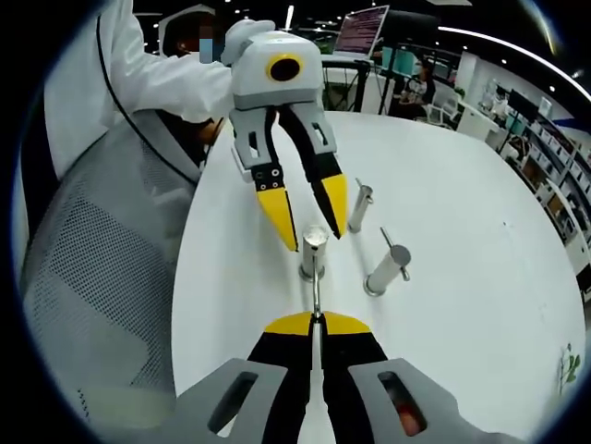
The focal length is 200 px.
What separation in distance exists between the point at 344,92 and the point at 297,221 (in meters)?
2.043

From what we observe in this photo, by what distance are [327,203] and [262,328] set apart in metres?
0.125

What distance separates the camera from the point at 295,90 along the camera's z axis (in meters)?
0.134

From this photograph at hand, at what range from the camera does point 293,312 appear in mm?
171

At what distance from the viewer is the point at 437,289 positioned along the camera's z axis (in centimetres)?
18.6

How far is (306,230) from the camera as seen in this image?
151 millimetres

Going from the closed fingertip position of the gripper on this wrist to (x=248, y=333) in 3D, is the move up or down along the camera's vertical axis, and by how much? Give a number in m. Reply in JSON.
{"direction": "down", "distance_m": 0.035}

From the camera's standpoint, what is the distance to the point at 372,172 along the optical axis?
0.316 m

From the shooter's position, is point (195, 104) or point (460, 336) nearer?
point (460, 336)

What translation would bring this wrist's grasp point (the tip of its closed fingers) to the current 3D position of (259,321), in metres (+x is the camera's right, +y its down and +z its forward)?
(-0.048, 0.025, 0.038)

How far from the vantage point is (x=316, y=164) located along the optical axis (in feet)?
0.495

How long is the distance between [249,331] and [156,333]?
0.414 ft

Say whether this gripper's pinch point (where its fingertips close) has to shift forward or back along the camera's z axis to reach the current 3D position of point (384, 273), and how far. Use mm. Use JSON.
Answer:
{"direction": "forward", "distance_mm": 30}

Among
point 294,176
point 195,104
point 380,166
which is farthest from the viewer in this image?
point 380,166

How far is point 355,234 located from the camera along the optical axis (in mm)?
232

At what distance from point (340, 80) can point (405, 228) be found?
6.261 ft

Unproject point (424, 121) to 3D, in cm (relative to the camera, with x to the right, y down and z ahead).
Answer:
(138.3, -124.9, 178.9)

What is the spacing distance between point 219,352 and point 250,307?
56mm

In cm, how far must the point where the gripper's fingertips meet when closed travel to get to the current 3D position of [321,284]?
6.6

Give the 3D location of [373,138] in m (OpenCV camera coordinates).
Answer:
(0.153, -0.206, 0.408)

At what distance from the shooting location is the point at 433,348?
0.143 metres

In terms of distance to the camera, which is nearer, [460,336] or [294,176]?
[460,336]

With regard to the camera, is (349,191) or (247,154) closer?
(247,154)

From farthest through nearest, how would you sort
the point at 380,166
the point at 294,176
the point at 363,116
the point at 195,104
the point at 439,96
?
the point at 439,96, the point at 363,116, the point at 380,166, the point at 294,176, the point at 195,104

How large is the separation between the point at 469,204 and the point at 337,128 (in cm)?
34.4

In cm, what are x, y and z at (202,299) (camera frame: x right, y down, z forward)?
(-10.7, 7.4, 17.1)

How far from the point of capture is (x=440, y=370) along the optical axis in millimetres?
125
